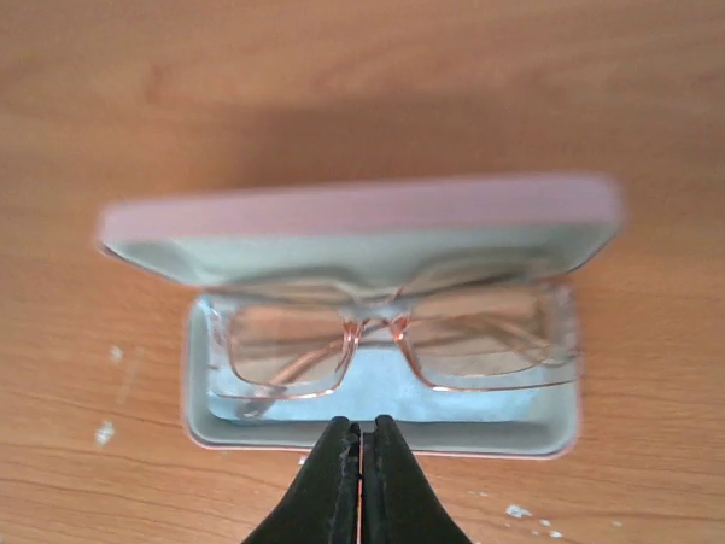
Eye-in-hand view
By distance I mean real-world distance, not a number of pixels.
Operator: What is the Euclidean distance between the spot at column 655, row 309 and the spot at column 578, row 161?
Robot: Estimated: 7 cm.
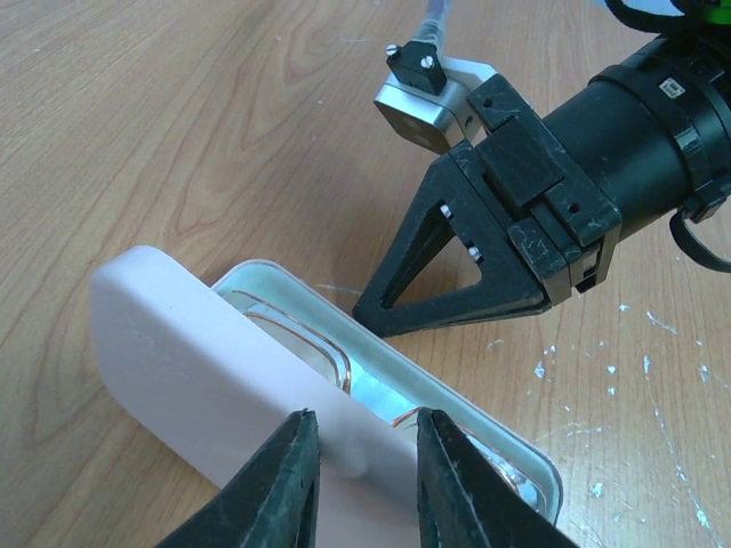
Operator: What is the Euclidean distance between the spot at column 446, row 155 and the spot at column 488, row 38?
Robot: Estimated: 28 cm.
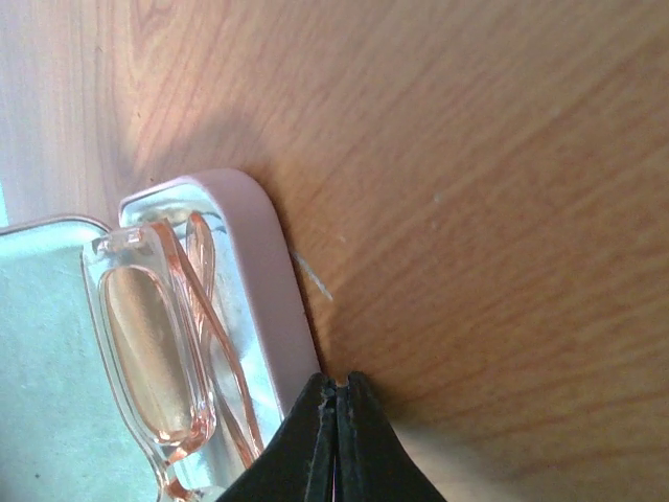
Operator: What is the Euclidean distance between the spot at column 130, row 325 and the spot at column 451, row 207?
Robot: Estimated: 9 cm.
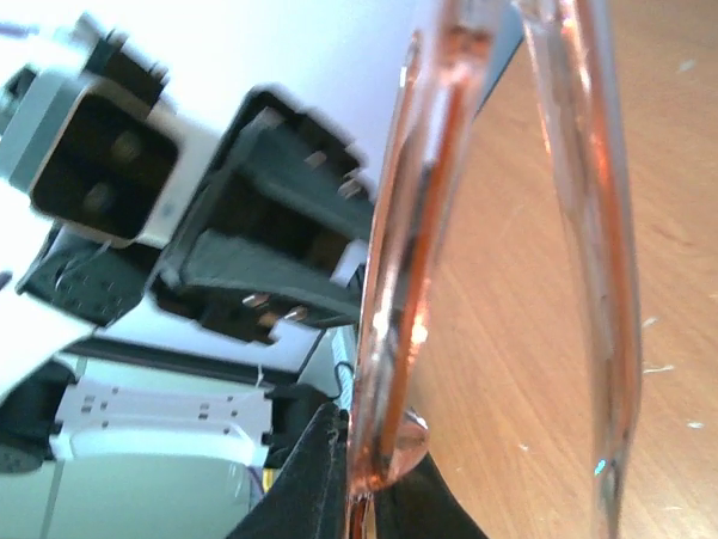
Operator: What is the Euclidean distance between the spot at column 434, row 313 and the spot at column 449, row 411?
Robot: Estimated: 12 cm.
